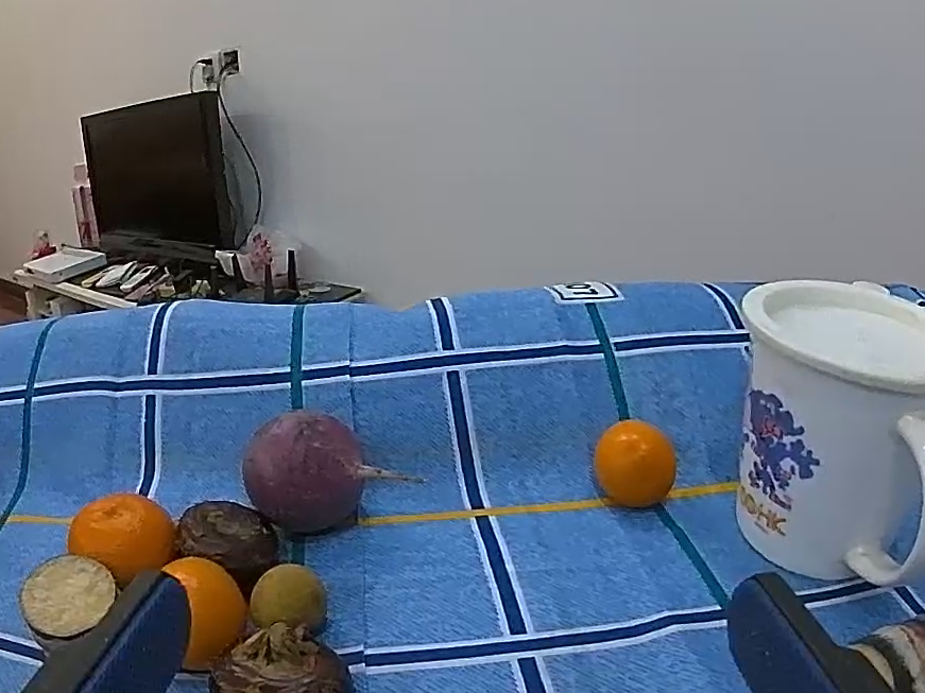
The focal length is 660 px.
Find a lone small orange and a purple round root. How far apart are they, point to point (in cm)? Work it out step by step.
Lone small orange: at (633, 461), depth ≈ 27.0 cm
Purple round root: at (302, 470), depth ≈ 25.0 cm
Gap in the image plane ≈ 13.6 cm
Depth gap = 27.0 - 25.0 = 2.0 cm
Distance = sqrt(gap in the image plane^2 + depth gap^2) = sqrt(13.6^2 + 2.0^2) = 13.7 cm
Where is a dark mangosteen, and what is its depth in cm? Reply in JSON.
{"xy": [281, 688], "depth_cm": 17.0}
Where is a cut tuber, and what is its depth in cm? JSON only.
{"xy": [66, 596], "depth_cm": 18.5}
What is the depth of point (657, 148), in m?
1.105
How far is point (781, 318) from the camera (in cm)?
23.2
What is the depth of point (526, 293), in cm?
34.7
